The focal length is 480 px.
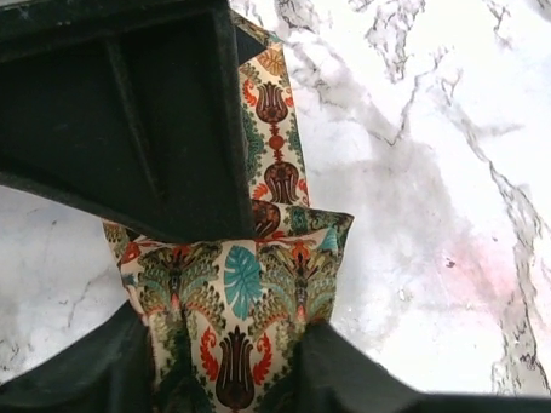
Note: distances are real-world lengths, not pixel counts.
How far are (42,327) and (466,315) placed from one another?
14.2 cm

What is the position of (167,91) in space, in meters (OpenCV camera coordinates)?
(-0.024, -0.025, 0.106)

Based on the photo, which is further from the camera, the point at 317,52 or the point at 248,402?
the point at 317,52

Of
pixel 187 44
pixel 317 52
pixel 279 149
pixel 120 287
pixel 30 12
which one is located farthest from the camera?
pixel 317 52

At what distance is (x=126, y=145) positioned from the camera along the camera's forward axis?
0.109 meters

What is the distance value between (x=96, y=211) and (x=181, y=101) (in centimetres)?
3.4

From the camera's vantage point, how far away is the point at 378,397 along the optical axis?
0.068m

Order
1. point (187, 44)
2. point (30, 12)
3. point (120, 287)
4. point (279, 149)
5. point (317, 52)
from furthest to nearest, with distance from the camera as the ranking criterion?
point (317, 52)
point (279, 149)
point (120, 287)
point (187, 44)
point (30, 12)

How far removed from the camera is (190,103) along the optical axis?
10.9cm

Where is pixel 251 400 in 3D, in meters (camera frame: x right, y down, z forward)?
(-0.005, 0.044, 0.104)

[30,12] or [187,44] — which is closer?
[30,12]

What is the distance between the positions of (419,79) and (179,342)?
157 millimetres

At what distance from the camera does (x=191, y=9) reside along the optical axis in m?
0.090

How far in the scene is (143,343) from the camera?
100 mm

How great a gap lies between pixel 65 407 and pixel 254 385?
0.053 metres

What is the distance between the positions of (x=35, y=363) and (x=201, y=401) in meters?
0.068

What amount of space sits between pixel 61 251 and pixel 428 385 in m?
0.130

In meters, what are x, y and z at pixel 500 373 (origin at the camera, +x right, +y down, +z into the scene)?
(0.075, 0.055, 0.157)

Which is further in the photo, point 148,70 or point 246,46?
point 246,46

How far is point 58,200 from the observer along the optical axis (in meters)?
0.109

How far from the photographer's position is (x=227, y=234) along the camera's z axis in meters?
0.132

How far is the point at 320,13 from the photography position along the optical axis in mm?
220

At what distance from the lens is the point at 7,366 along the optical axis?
13.9 centimetres
